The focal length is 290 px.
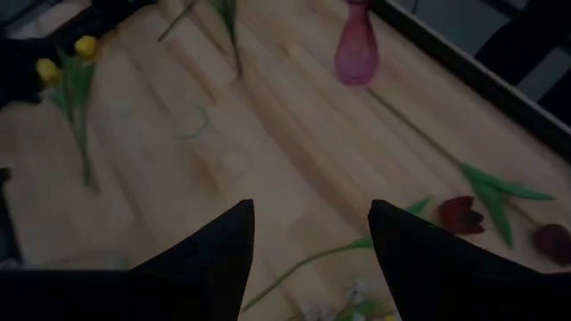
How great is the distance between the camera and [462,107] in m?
0.417

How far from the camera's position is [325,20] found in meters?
0.517

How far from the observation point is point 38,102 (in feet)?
1.910

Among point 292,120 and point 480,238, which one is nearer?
point 480,238

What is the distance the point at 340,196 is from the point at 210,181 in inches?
7.94

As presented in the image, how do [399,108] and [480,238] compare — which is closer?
[480,238]

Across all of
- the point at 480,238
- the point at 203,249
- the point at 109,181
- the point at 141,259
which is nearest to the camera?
the point at 203,249

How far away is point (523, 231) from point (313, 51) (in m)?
0.396

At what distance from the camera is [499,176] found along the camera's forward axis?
1.240 feet

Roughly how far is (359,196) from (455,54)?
26.2 cm

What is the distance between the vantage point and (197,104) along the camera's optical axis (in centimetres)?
50.7

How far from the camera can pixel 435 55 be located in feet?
1.471

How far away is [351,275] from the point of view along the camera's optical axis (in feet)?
1.222

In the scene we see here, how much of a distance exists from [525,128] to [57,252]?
2.375 ft

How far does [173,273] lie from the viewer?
0.184 feet

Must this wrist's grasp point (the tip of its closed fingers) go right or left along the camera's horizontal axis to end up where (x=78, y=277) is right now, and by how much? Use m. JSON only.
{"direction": "left", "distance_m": 0.036}

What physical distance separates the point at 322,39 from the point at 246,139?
0.221 m

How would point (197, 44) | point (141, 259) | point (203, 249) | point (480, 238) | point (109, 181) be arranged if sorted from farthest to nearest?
point (197, 44)
point (109, 181)
point (141, 259)
point (480, 238)
point (203, 249)

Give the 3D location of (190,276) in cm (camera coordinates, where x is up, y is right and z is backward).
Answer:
(-2.2, -1.8, -5.4)

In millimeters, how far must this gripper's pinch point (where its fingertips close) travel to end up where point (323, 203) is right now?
306

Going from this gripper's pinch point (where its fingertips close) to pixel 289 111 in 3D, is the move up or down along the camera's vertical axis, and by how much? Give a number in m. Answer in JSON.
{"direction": "up", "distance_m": 0.100}

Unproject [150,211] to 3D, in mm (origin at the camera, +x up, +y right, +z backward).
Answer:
(-79, -218, -456)

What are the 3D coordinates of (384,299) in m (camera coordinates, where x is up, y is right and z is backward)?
(-0.171, 0.120, -0.357)

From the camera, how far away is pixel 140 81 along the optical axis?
0.551 m

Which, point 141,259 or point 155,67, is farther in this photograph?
point 155,67

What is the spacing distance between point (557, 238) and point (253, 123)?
420 mm

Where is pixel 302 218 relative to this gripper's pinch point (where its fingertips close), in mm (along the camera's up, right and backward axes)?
(-62, 11, -299)
